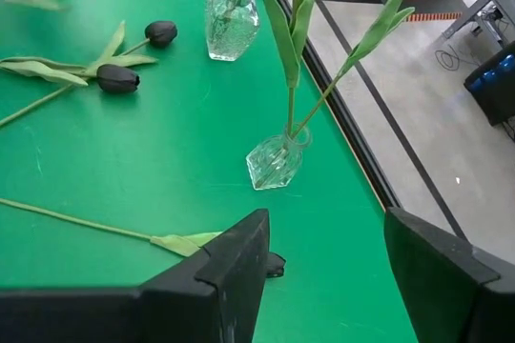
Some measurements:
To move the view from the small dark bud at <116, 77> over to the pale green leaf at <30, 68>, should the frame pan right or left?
left

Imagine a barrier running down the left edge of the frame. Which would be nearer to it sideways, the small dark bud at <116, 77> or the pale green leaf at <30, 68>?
the pale green leaf

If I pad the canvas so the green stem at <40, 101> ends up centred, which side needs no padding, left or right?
right

